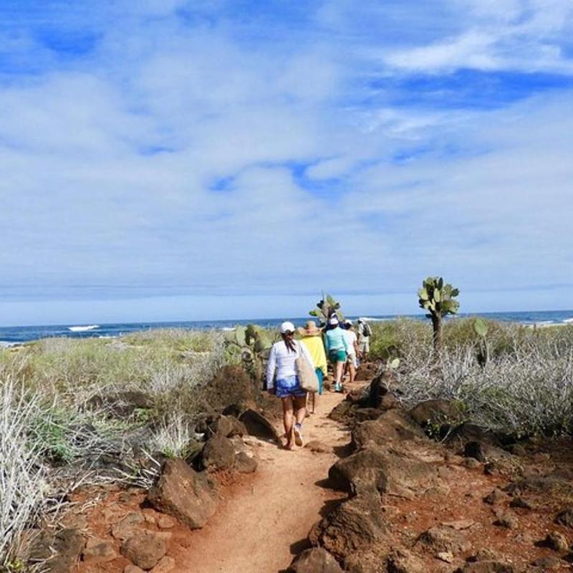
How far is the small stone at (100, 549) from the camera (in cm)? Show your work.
Edges: (82, 551), (118, 551)
Actual span ≈ 27.6 cm
Span in the image = 118 - 82 = 36 px
Focal length ≈ 700 px
Distance = focal length · actual span / span in the image = 700 · 27.6 / 36 = 536.7 cm
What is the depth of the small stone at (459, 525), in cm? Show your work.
Edges: (441, 525), (474, 522)
Actual span ≈ 25.6 cm
Span in the image = √((474 - 441)² + (525 - 522)²) = 33 px
Distance = focal length · actual span / span in the image = 700 · 25.6 / 33 = 543.0 cm
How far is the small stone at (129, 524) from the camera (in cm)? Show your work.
Edges: (112, 536), (143, 515)
Actual span ≈ 30.3 cm
Span in the image = √((143 - 112)² + (536 - 515)²) = 37 px
Distance = focal length · actual span / span in the image = 700 · 30.3 / 37 = 573.2 cm
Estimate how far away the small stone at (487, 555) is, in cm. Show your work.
Edges: (471, 557), (500, 556)
Actual span ≈ 19.6 cm
Span in the image = √((500 - 471)² + (557 - 556)²) = 29 px
Distance = focal length · actual span / span in the image = 700 · 19.6 / 29 = 473.1 cm
